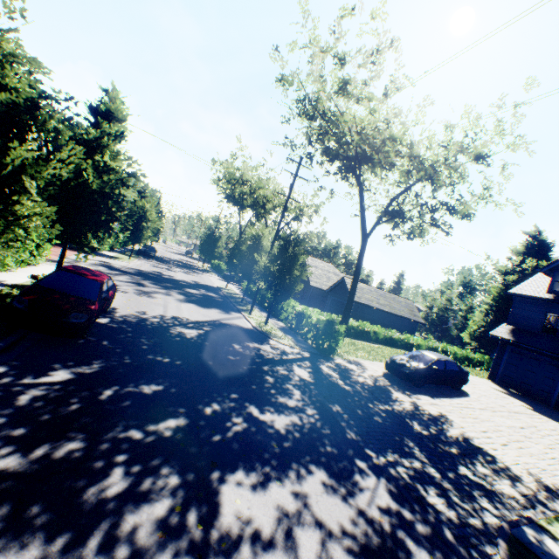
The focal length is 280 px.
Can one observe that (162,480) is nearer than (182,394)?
Yes

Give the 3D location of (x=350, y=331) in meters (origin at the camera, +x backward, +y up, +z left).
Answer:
(-26.77, -4.98, -6.82)

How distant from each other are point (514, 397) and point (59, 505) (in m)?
22.5

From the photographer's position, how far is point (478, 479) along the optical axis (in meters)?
7.80

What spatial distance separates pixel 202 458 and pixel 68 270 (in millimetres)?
7748

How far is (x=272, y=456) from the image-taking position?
19.4 ft

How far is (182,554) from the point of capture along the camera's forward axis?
351cm

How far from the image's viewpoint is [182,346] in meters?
10.4

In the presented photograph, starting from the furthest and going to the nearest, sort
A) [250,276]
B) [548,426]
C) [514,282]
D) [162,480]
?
[514,282]
[250,276]
[548,426]
[162,480]

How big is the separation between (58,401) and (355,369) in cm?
1291

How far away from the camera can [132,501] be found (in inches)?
156

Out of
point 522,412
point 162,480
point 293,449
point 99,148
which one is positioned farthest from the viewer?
point 522,412

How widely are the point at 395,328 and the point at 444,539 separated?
30133 millimetres

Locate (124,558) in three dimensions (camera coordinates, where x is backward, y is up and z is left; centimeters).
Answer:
(-327, -326, 181)

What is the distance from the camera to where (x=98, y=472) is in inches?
167

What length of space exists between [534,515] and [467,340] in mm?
52387

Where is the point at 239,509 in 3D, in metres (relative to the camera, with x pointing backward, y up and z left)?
(-4.40, -3.62, 0.63)

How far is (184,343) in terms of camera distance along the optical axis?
1075cm

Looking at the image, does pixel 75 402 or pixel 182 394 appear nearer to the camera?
pixel 75 402

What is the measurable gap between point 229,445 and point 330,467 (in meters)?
2.31

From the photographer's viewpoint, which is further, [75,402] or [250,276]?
[250,276]

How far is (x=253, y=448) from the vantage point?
5961 millimetres

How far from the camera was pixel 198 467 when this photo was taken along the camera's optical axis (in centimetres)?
496
